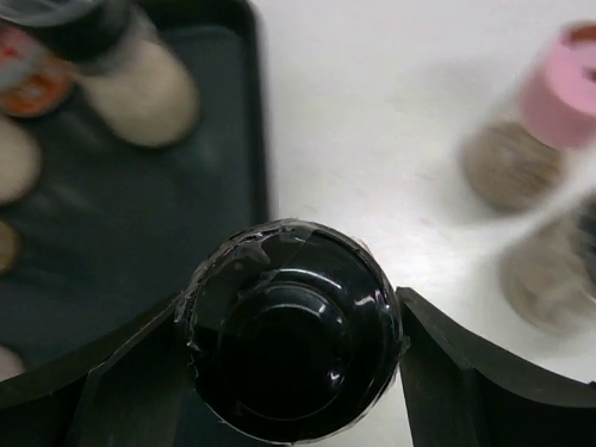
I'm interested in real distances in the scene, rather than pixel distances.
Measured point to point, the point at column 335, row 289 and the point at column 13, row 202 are 11.7 inches apart.
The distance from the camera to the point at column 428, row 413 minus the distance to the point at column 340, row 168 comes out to -8.2 inches.
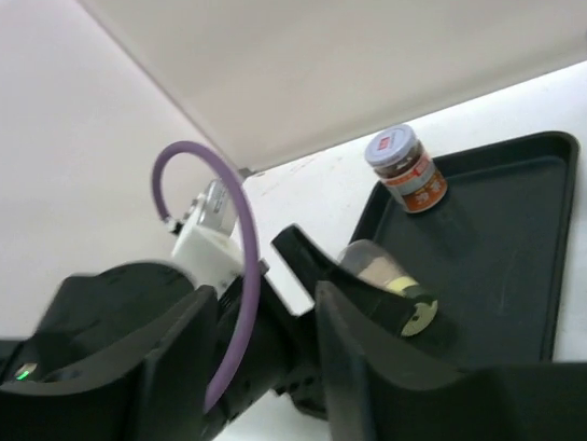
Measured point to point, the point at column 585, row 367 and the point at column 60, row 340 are 7.7 inches apart.
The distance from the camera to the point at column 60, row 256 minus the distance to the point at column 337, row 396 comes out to 26.3 inches.
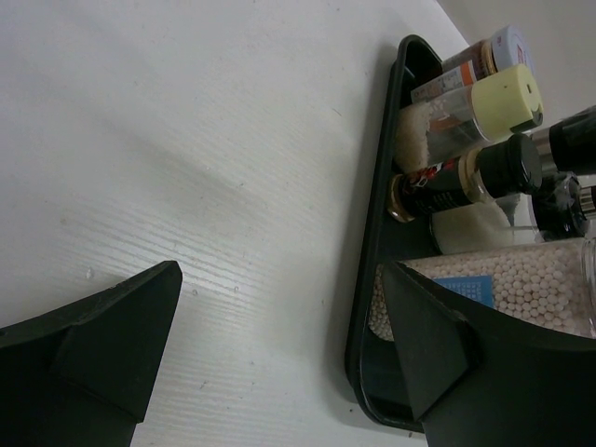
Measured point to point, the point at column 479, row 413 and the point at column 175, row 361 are 5.5 inches apart.
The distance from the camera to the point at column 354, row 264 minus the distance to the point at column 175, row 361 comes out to 3.7 inches.
